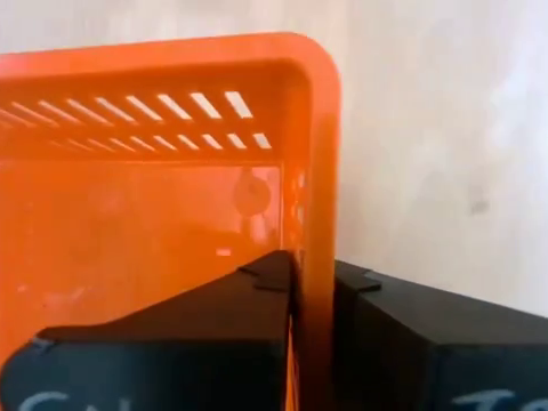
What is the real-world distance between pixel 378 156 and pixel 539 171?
0.225 ft

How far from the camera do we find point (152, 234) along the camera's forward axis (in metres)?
0.178

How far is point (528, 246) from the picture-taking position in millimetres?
158

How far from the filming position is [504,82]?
162 millimetres

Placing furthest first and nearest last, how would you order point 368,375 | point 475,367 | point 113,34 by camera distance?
point 113,34 → point 368,375 → point 475,367

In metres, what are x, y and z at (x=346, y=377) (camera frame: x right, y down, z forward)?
(0.014, 0.033, 0.071)

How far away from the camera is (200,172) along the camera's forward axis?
6.73 inches

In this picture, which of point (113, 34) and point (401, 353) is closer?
point (401, 353)

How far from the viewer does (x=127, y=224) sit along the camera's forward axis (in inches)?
7.05

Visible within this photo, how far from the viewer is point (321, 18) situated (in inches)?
6.44

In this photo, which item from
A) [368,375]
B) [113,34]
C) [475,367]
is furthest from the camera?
[113,34]

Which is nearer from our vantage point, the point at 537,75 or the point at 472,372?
the point at 472,372

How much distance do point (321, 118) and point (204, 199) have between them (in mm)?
105

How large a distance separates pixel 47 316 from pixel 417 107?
0.667 feet

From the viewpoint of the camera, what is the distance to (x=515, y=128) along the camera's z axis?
161 millimetres

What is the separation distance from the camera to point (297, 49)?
0.079 metres

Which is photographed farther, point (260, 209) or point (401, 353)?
point (260, 209)

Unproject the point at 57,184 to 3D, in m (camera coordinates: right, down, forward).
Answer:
(-0.109, -0.011, 0.180)

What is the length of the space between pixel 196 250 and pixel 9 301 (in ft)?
0.353

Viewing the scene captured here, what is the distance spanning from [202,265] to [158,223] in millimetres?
30

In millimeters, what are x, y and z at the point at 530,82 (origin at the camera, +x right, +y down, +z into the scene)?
(110, -53, 163)

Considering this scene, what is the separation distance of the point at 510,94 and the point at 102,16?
0.181 metres

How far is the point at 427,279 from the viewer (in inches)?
6.14
